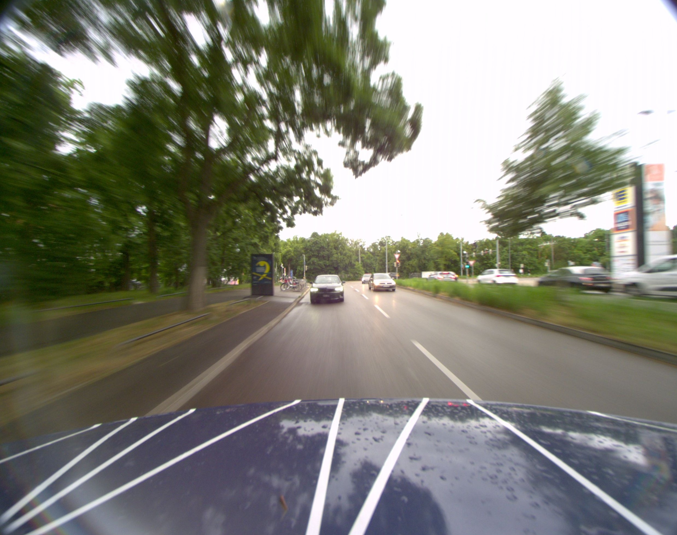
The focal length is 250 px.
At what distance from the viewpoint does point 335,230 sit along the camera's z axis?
74.0m

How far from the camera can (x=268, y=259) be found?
50.2 feet

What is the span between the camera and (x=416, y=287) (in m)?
19.2

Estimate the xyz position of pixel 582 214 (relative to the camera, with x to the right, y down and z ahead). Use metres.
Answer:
(6.84, -1.49, 6.93)

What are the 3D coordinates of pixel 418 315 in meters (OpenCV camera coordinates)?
(2.99, 1.80, 9.23)

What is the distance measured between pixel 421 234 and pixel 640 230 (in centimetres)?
5378

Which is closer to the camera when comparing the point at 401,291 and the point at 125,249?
the point at 401,291

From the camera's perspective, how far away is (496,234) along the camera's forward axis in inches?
317

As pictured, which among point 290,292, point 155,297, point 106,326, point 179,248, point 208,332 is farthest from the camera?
point 290,292

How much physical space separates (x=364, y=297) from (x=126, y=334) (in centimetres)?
1233

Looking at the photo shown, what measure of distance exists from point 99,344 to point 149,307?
19.8ft

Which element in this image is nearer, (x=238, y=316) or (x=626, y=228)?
(x=238, y=316)

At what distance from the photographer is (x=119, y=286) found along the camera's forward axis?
25495 mm

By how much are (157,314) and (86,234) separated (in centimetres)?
1013

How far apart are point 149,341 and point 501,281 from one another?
866 inches

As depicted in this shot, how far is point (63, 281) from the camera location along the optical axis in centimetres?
902

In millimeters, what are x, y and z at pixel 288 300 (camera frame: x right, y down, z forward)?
(-2834, 1856, 14167)

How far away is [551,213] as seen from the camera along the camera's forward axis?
7522mm

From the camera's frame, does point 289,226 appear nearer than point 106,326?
No

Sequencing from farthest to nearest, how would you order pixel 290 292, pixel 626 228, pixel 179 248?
pixel 626 228 > pixel 290 292 > pixel 179 248

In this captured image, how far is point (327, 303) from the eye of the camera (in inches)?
512

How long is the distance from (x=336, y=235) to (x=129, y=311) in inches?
2388

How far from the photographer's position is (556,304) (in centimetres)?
706
